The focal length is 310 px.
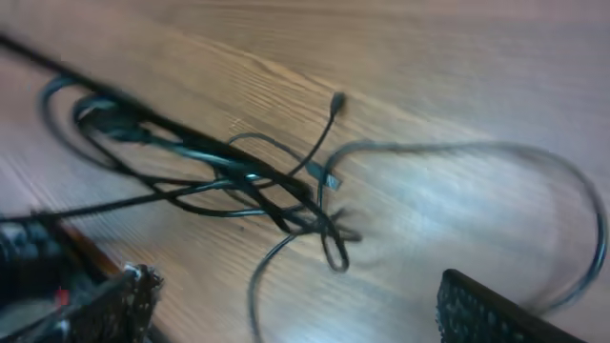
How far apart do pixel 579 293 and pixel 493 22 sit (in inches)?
9.59

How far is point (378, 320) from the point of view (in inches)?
11.36

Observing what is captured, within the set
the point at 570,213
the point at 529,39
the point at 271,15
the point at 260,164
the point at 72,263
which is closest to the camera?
the point at 570,213

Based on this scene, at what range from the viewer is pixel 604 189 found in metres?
0.24

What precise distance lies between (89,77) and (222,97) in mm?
311

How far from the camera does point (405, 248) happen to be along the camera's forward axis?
11.41 inches

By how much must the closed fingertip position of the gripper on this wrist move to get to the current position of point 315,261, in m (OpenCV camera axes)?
(0.014, 0.061, 0.228)

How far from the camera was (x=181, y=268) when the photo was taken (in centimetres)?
39.1

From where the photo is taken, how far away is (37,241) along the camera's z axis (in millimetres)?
442

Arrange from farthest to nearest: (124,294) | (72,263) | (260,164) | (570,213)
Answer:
1. (72,263)
2. (260,164)
3. (570,213)
4. (124,294)

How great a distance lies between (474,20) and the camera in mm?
298

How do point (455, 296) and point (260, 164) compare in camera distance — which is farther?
point (260, 164)

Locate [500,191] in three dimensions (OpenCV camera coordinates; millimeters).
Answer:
(172, 18, 266)

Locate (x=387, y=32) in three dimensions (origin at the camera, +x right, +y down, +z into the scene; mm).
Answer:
(92, -148, 332)

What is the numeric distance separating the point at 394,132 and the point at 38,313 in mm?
515

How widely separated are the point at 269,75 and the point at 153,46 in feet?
0.76

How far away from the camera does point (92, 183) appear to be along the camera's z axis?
0.49m

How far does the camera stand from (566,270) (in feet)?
0.79

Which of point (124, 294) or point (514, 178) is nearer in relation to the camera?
point (124, 294)

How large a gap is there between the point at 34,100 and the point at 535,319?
0.81 meters

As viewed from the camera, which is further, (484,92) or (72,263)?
(72,263)

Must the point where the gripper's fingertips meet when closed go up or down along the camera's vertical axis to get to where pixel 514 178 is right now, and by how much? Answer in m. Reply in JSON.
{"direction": "up", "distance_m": 0.027}

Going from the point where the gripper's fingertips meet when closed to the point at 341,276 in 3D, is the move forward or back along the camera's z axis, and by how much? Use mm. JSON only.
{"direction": "forward", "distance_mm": 214}

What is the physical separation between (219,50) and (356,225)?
302 millimetres

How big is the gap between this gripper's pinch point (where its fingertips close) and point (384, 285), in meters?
0.22

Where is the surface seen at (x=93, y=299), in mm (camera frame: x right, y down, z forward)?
(-46, 28, 67)

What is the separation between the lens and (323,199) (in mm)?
330
